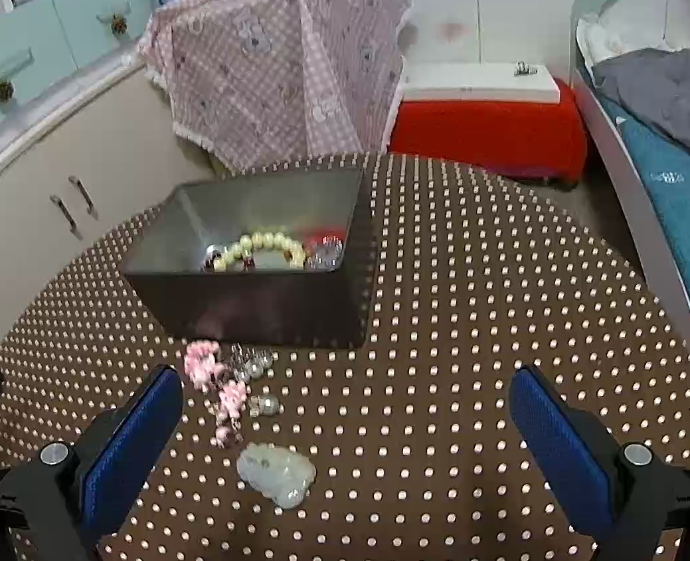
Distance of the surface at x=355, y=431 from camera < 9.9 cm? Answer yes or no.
no

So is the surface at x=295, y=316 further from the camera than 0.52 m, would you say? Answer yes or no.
no

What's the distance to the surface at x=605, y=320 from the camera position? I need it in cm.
21.8

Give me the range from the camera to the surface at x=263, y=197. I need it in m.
0.285

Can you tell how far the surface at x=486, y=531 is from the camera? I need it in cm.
15.6

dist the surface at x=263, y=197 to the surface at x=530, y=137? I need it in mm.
1254

